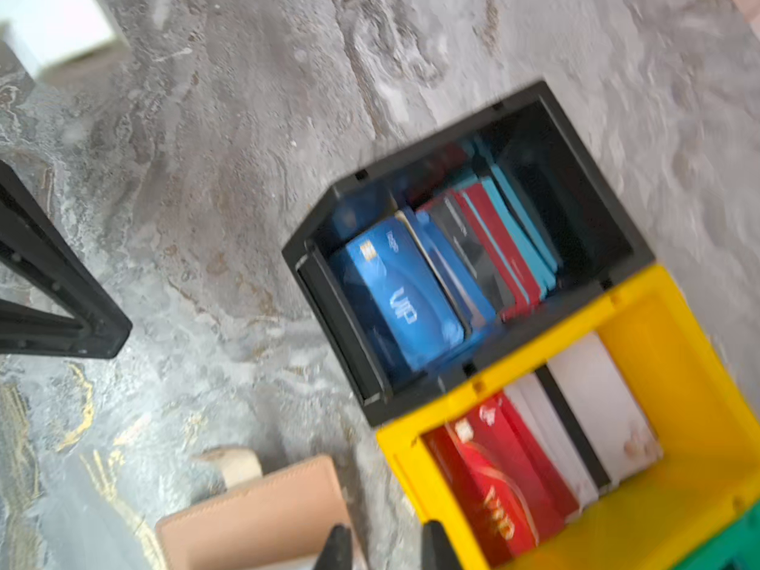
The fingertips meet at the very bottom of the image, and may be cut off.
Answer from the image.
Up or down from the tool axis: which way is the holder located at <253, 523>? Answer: Move the gripper down.
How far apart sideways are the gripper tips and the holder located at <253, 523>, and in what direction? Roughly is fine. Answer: My estimate is 8cm to the left.
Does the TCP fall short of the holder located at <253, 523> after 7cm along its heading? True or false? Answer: True
